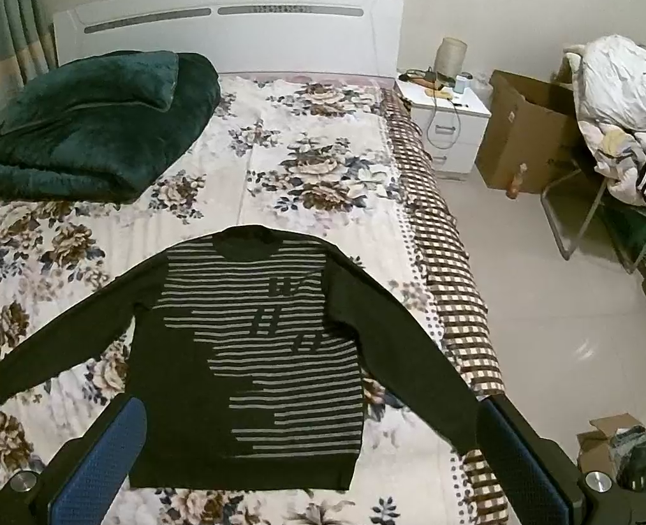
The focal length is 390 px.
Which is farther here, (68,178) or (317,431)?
(68,178)

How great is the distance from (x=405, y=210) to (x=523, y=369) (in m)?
0.739

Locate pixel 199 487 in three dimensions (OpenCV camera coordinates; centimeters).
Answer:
(-21.6, 39.8, 58.3)

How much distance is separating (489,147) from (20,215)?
207.6 centimetres

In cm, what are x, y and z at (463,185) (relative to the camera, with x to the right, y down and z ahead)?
(71.5, -39.3, 186.7)

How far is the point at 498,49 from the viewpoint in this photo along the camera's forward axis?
1.619 meters

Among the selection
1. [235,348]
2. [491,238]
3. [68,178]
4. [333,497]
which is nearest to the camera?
[333,497]

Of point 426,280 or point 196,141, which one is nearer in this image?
point 426,280

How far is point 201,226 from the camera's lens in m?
0.989

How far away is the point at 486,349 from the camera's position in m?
0.787

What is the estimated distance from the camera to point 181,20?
4.762 feet

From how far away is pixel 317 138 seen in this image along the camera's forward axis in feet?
4.201

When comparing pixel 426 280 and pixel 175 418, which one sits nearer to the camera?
pixel 175 418

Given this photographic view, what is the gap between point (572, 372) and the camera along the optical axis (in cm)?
122.6

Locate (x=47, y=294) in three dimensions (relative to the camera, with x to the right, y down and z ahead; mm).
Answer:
(-686, 71, 792)

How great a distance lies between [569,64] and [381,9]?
0.920 meters

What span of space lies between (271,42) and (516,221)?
1.433 metres

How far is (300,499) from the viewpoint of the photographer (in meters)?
0.588

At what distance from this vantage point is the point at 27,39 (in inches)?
50.08

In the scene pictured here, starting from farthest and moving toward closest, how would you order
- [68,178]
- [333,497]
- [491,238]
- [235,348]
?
[491,238], [68,178], [235,348], [333,497]

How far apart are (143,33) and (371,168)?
4.308ft

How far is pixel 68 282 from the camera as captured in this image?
32.47 inches

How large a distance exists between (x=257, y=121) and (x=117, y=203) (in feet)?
1.938
